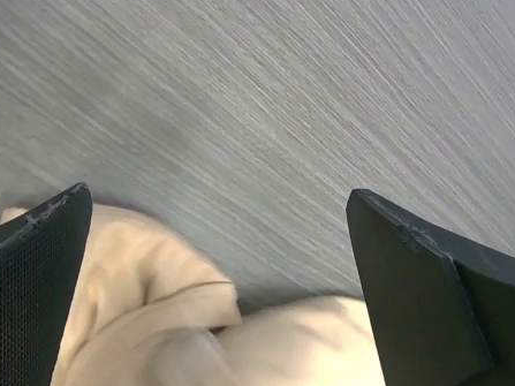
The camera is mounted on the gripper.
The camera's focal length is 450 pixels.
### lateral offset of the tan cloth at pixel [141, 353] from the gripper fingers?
Something like 4.3 cm left.

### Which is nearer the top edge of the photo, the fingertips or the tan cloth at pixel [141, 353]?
The fingertips are closer to the top edge than the tan cloth at pixel [141, 353].

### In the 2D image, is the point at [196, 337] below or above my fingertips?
In the 2D image, the point at [196, 337] is below the fingertips.

